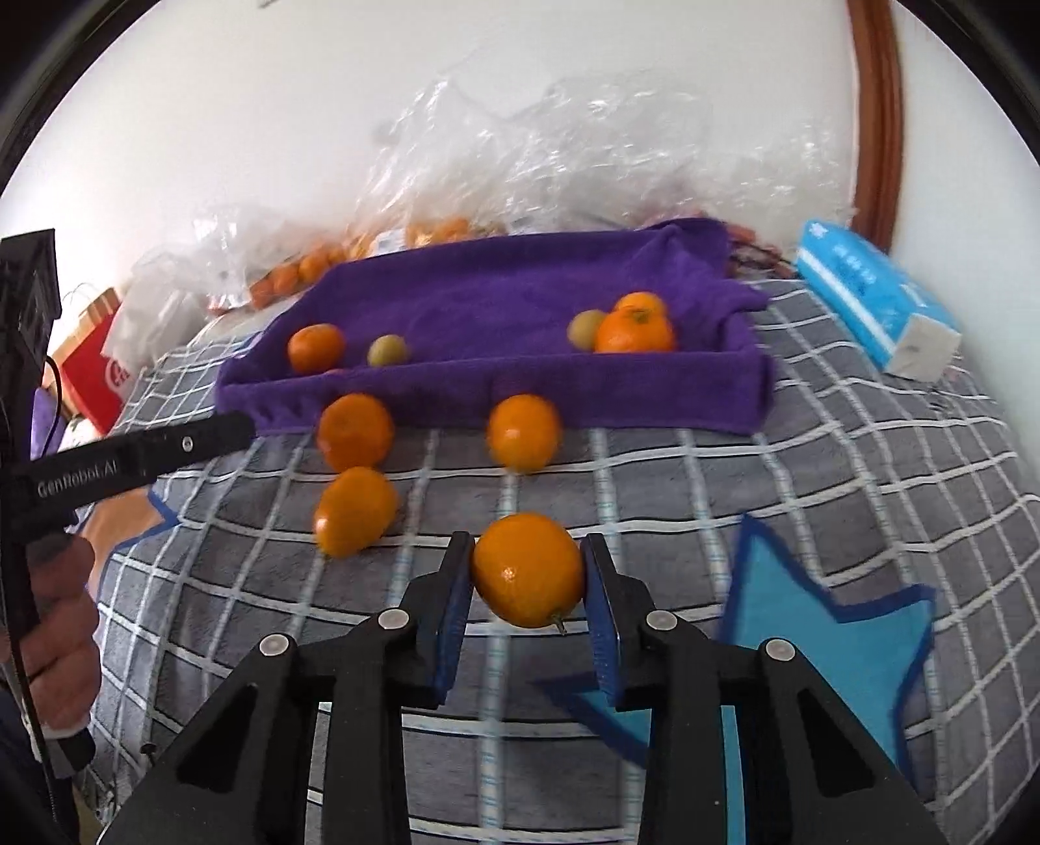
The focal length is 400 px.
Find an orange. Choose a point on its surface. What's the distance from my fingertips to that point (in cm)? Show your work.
Where the fingertips would meet: pixel (531, 554), depth ≈ 12.9 cm
Orange: pixel (525, 567), depth ≈ 9.8 cm
Forward = object depth - fingertip depth = 9.8 - 12.9 = -3.1 cm
Right of the fingertips ≈ -0.2 cm
Down from the fingertips ≈ -0.5 cm
Straight-line distance = √(forward² + right² + down²) = √((-3.1)² + (-0.2)² + (-0.5)²) = 3.1 cm
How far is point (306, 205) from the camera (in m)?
0.444
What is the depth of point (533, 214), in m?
0.346
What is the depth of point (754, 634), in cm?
11.4
